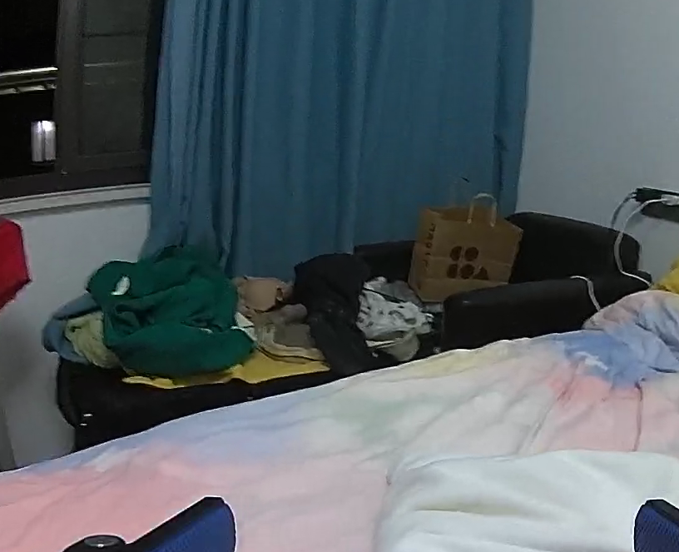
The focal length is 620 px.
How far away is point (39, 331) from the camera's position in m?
1.82

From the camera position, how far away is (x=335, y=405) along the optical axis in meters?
0.96

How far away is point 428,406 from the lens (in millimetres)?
970

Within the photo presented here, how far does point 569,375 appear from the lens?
3.666 feet

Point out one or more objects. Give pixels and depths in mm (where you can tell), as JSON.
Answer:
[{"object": "pastel bedspread", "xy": [180, 483], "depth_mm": 753}, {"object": "folded white garment", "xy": [540, 541]}, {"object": "paper bag", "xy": [462, 259], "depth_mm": 2118}]

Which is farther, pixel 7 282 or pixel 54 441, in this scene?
pixel 54 441

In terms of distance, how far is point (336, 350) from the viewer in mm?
1704

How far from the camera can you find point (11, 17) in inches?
70.85

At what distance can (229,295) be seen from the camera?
74.85 inches

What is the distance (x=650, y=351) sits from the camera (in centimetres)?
116.6

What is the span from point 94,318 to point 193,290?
30.0 centimetres

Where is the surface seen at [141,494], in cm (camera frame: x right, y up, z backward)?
(-26.0, -26.7, -73.0)

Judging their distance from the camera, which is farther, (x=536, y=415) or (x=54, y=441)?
(x=54, y=441)

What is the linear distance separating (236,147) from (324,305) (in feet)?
2.05

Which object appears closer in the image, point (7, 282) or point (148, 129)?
point (7, 282)

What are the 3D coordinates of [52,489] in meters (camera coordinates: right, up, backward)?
(-0.388, -0.264, -0.728)

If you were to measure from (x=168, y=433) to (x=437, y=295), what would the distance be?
4.580ft

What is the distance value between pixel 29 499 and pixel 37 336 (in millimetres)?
1242
